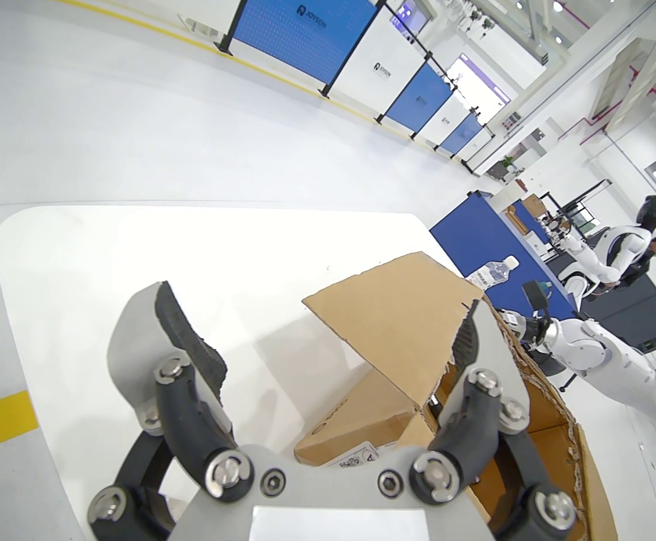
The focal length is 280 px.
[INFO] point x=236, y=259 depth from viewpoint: 0.38 metres
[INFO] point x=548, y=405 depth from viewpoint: 0.38 metres
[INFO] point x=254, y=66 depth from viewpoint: 2.71 metres
